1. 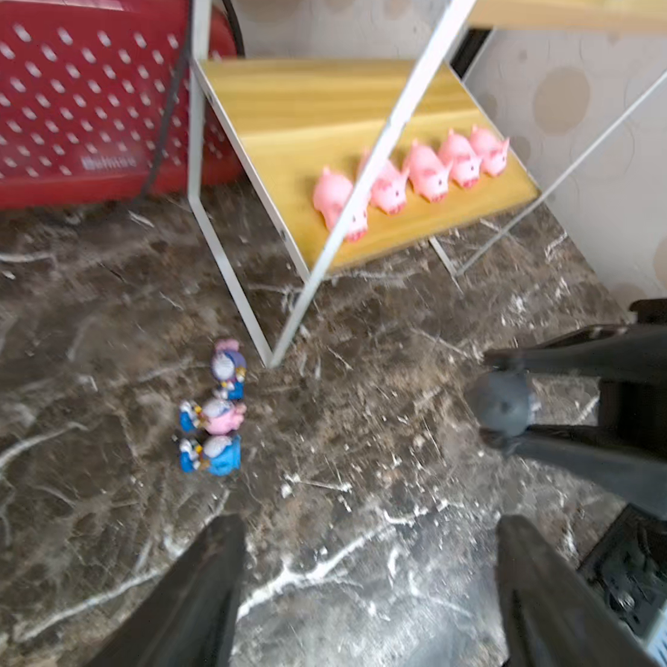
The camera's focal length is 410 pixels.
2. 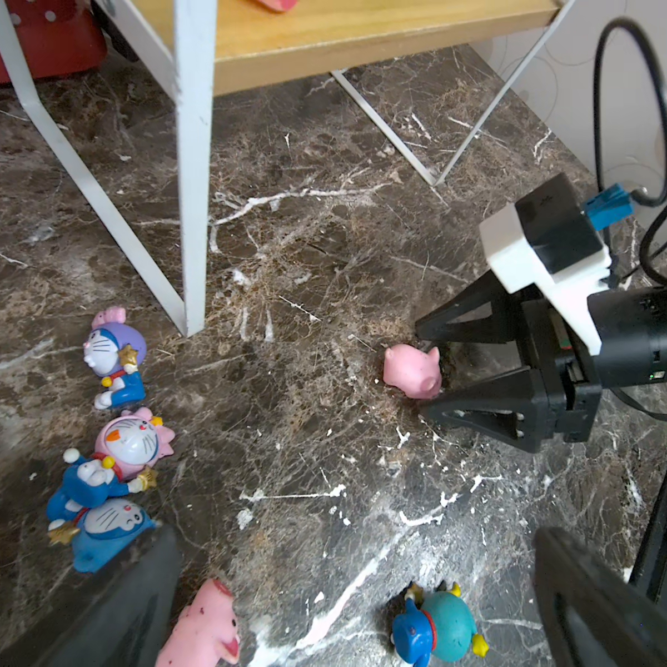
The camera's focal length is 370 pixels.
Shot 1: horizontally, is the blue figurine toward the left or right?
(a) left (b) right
a
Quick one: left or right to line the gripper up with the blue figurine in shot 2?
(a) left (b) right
b
